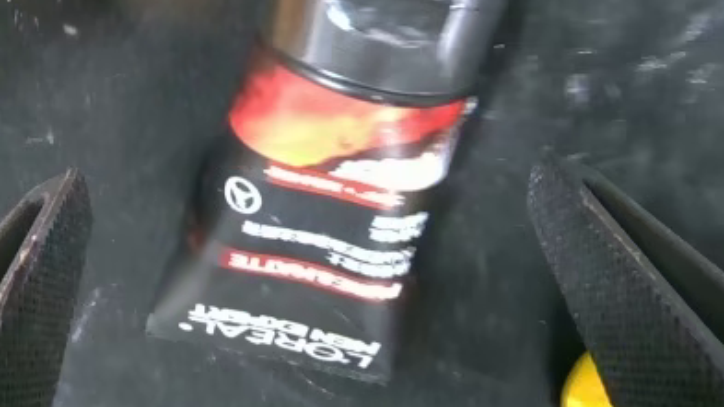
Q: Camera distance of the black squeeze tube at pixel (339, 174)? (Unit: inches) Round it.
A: The depth of the black squeeze tube at pixel (339, 174) is 5 inches.
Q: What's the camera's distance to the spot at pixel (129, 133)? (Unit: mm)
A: Along the camera's viewing axis, the spot at pixel (129, 133) is 157 millimeters out.
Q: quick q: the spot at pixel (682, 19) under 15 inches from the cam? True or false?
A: True
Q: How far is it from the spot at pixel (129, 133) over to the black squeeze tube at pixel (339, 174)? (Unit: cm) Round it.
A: The spot at pixel (129, 133) and the black squeeze tube at pixel (339, 174) are 7 centimeters apart.
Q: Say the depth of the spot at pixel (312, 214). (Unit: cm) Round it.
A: The camera is separated from the spot at pixel (312, 214) by 14 centimeters.
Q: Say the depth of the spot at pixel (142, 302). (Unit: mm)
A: Seen from the camera, the spot at pixel (142, 302) lies at a depth of 173 millimeters.
